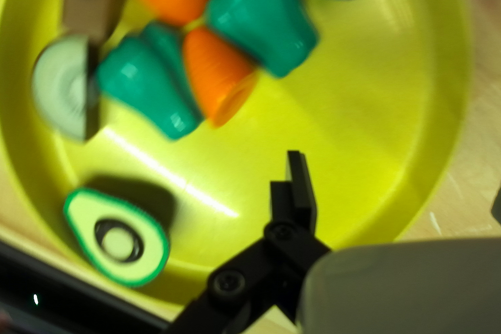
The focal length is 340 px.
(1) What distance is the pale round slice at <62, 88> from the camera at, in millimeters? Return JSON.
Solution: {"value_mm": 168}
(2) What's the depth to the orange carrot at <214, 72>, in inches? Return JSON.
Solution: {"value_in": 6.5}
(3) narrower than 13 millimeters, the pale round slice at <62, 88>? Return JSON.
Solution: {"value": false}
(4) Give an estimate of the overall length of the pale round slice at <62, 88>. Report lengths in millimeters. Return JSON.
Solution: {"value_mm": 46}
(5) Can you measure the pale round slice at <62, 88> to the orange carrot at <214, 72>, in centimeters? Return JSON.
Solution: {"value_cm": 7.5}
